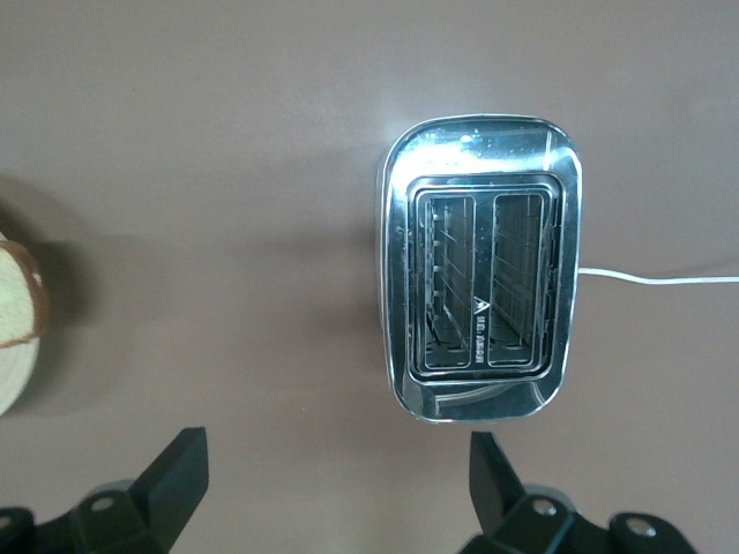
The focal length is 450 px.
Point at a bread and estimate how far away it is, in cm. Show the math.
Position in the image: (24, 299)
Endpoints: (24, 247), (24, 342)
Span in the image = 342 - 247 = 95 px
True span ≈ 10.4 cm
Depth = focal length * true span / span in the image = 450 * 10.4 / 95 = 49.3 cm
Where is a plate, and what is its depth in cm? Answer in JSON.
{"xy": [16, 358], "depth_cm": 51.1}
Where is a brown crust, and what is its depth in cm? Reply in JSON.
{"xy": [27, 262], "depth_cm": 47.1}
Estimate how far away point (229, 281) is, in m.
0.531
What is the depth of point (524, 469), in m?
0.602
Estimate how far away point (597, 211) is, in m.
0.524
